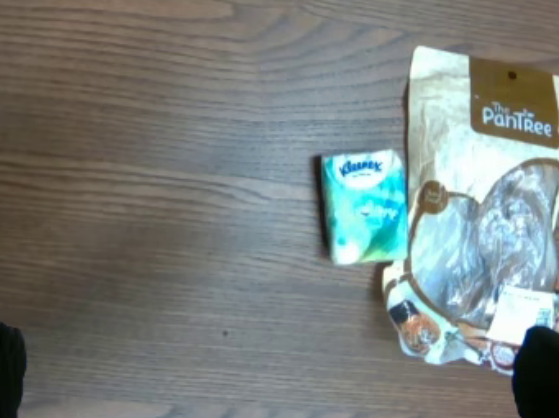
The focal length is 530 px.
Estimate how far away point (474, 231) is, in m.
0.376
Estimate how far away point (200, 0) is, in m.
0.380
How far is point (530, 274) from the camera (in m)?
0.373
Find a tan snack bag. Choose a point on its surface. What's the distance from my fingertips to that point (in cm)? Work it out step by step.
Where the fingertips would meet: pixel (259, 347), depth ≈ 9.5 cm
Tan snack bag: pixel (502, 117), depth ≈ 38.3 cm
Forward = object depth - fingertip depth = 38.3 - 9.5 = 28.8 cm
Right of the fingertips ≈ 17.2 cm
Down from the fingertips ≈ -6.4 cm
Straight-line distance = √(forward² + right² + down²) = √(28.8² + 17.2² + (-6.4)²) = 34.2 cm
